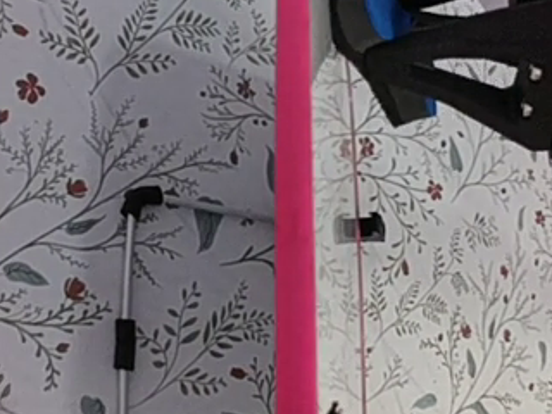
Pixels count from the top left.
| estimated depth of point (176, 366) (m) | 0.30 |
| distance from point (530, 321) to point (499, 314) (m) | 0.05 |
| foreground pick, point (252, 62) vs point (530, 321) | point (252, 62) |
